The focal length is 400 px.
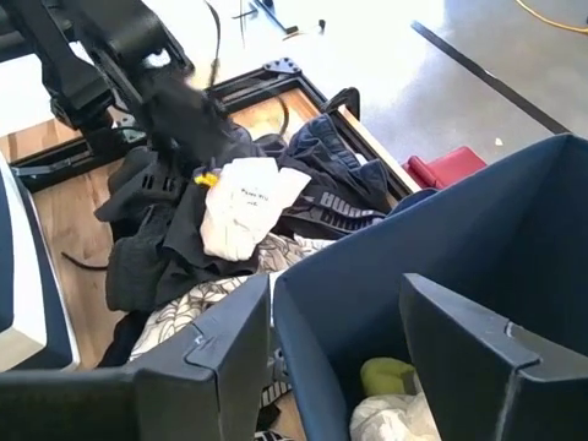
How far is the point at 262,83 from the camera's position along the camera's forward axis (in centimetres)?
79.0

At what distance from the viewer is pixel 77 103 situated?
23.81 inches

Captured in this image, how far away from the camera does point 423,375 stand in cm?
9.0

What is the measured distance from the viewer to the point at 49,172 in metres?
0.69

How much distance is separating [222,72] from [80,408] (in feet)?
2.84

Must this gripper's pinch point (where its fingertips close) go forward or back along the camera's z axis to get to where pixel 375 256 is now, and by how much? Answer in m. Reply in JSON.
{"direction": "forward", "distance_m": 0.187}

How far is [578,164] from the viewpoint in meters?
0.30

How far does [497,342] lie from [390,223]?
0.21 meters

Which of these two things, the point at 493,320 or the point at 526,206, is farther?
the point at 526,206

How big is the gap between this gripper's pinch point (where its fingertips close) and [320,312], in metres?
0.21

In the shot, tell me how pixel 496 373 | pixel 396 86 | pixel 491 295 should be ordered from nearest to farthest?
pixel 496 373, pixel 491 295, pixel 396 86

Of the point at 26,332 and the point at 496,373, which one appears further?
the point at 26,332

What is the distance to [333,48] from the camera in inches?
91.90

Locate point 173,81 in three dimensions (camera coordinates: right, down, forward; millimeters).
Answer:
(-127, -147, 424)

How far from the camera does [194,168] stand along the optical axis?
1.715 feet

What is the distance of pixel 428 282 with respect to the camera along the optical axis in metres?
0.10

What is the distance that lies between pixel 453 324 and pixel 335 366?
35.4cm

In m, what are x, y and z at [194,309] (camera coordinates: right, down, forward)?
(-0.120, 0.107, 0.483)

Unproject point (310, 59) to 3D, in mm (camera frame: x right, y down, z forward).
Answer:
(97, -928, 2288)

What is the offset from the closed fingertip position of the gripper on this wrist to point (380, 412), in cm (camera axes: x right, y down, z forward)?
(5.3, 12.9, 19.5)

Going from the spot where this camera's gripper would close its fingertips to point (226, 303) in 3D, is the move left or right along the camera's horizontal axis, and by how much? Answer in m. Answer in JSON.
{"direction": "left", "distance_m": 0.028}

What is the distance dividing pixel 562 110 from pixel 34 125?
2.15m

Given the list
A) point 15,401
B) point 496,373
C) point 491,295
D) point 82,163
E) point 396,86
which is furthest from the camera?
point 396,86

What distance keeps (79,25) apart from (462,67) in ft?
7.13

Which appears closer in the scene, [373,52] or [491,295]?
[491,295]

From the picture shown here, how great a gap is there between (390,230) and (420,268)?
3.12 inches

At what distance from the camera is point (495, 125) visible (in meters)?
1.87
